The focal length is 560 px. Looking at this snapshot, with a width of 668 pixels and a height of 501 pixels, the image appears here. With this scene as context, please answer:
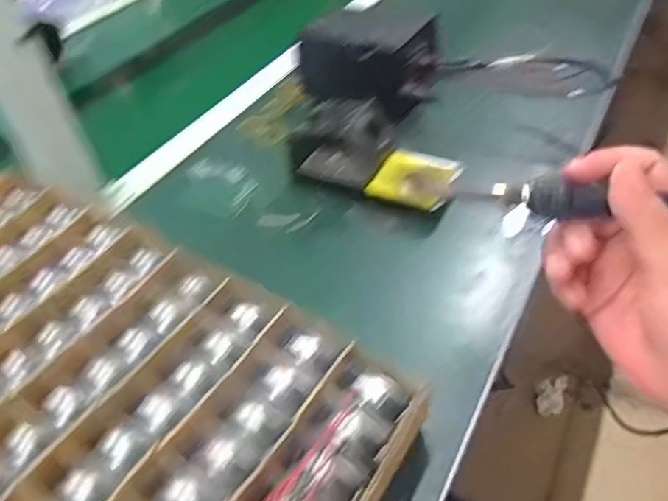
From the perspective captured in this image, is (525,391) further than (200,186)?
No

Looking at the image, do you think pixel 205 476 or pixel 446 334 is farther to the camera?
pixel 446 334

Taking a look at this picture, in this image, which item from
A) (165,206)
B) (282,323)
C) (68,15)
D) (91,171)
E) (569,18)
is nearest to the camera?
(282,323)

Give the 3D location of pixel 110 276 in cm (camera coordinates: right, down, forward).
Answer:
(-17.5, 2.0, 43.4)

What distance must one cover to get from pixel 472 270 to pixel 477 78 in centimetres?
29.0

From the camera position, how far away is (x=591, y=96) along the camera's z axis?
2.130ft

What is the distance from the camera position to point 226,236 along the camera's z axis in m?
0.57

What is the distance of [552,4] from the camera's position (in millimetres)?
1471

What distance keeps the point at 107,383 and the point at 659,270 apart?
333mm

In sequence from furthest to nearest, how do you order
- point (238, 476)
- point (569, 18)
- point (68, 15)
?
point (569, 18) > point (68, 15) > point (238, 476)

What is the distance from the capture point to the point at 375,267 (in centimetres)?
57.0

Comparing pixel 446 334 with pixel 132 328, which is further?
pixel 446 334

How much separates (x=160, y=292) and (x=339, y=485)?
19.5 cm

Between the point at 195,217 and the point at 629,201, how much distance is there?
424mm

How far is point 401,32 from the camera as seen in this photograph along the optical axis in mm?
878

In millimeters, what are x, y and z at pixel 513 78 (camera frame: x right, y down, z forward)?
(225, -216, 687)

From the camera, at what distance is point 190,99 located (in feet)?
3.70

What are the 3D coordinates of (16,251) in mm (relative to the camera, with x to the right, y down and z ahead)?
(-267, 0, 465)

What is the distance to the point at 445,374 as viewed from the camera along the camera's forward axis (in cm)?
55.6

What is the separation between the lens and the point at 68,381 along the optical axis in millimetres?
375

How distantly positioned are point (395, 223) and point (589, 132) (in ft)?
0.81

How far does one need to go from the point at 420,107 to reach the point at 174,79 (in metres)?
0.65

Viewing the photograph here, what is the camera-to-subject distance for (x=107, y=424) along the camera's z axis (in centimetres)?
34.8
